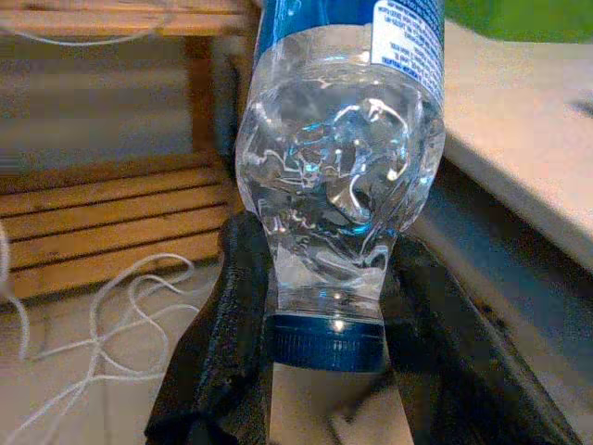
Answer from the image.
Input: what is distance of the dark blue cap located at (324, 342) to the camera
Output: approximately 8.3 centimetres
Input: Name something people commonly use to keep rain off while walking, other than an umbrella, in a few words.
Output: A waterproof raincoat
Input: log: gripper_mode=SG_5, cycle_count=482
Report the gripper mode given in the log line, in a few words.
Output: SG_5
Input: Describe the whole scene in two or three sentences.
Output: A clear plastic bottle with a blue label is held upside down between two black gripper fingers. Behind it on the left are wooden slatted shelves and a tangled white cord on the floor. A pale surface runs along the right side, with something green near the top corner.
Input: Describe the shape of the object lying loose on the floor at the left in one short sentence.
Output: It is a long, thin cord that curves into loose, tangled loops.
Input: Please tell me the depth of the spot at (420, 34) as seen from the camera.
Output: approximately 9.9 centimetres
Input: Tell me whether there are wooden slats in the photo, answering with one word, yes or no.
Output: Yes
